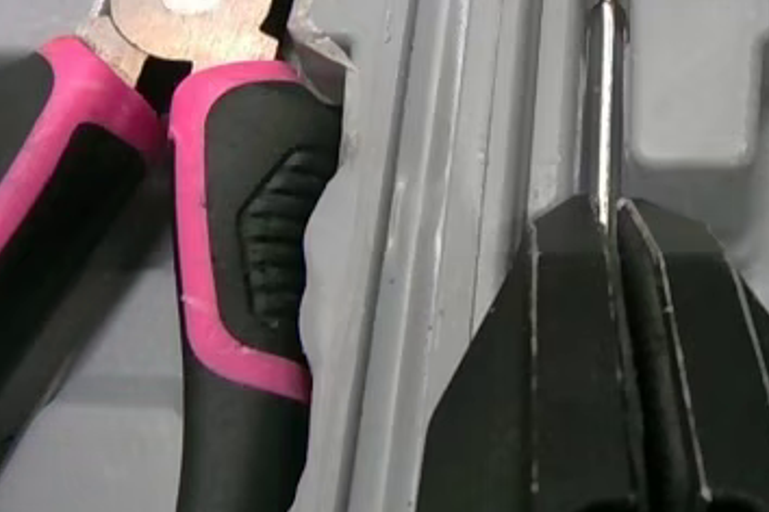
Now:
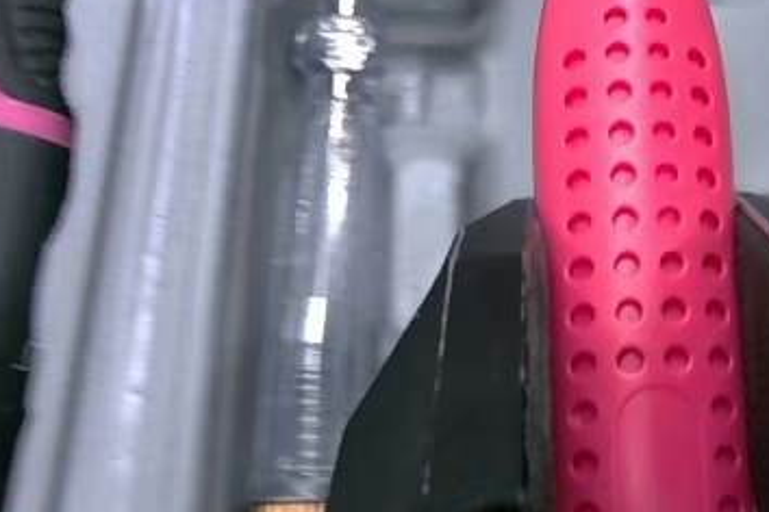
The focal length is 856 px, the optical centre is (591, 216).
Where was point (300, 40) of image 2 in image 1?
hidden
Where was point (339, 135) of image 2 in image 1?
hidden
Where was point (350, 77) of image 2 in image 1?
hidden
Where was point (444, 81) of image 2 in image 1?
hidden
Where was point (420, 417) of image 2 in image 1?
on the gripper
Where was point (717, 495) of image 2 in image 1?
out of view
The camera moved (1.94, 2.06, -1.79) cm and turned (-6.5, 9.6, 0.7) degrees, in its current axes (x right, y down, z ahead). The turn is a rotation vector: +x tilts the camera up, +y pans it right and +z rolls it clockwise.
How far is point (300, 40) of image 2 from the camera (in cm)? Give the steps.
Match in image 1: hidden, so can't triangulate
Estimated depth ≈ 12.7 cm
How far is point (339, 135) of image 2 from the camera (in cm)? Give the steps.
Match in image 1: hidden, so can't triangulate
Estimated depth ≈ 12.2 cm
